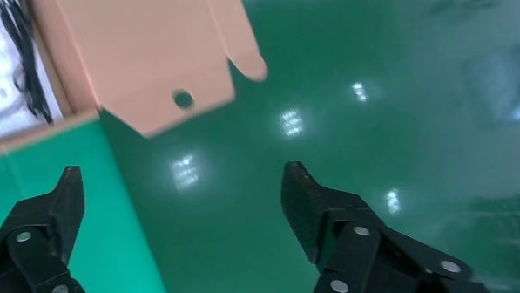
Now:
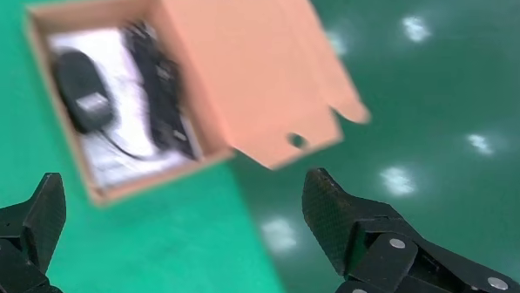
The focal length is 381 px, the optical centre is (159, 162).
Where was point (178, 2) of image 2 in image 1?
out of view
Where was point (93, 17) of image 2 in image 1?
out of view
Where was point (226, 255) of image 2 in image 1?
hidden
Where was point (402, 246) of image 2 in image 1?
on the gripper
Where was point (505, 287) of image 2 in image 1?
on the gripper
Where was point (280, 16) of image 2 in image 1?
out of view
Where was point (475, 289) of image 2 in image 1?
on the gripper
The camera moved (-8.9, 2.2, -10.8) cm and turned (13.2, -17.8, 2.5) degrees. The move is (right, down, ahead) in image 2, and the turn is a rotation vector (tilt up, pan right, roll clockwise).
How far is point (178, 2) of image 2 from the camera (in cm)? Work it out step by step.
Same point in image 1: out of view, so can't triangulate
Depth ≈ 52.0 cm
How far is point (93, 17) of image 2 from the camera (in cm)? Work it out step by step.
Same point in image 1: out of view, so can't triangulate
Depth ≈ 50.4 cm
